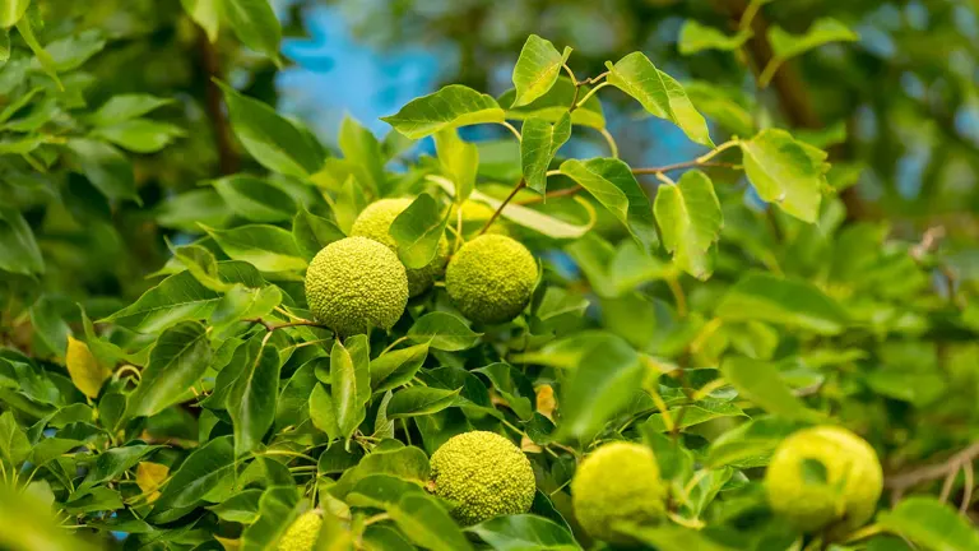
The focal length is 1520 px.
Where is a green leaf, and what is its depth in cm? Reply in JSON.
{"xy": [181, 299], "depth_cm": 143.7}
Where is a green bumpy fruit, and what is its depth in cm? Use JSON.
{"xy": [825, 480], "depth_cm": 119.7}
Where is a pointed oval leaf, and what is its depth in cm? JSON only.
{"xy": [783, 304], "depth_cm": 122.2}
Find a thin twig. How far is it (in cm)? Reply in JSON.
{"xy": [634, 171], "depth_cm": 159.8}
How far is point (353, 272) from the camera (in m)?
1.44
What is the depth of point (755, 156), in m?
1.56
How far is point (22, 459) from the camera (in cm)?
143.6
